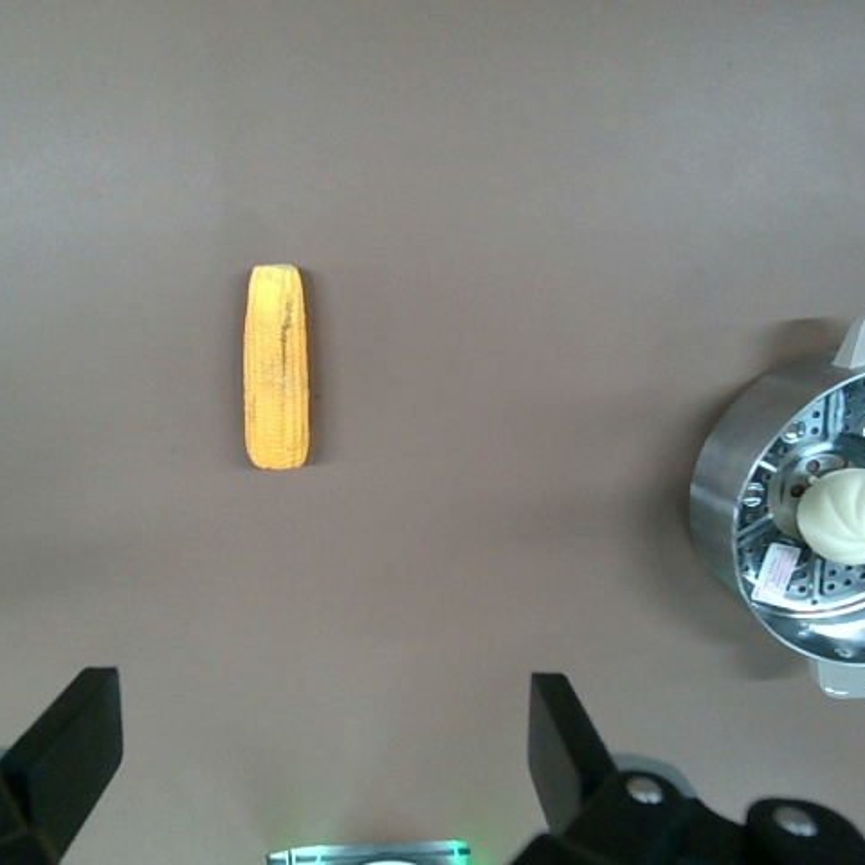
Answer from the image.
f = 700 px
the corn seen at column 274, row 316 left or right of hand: Left.
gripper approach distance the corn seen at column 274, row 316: 36.0 cm.
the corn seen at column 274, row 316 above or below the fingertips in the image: Above.
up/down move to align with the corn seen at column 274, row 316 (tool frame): 10.6 cm up.
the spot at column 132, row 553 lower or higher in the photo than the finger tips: Higher.
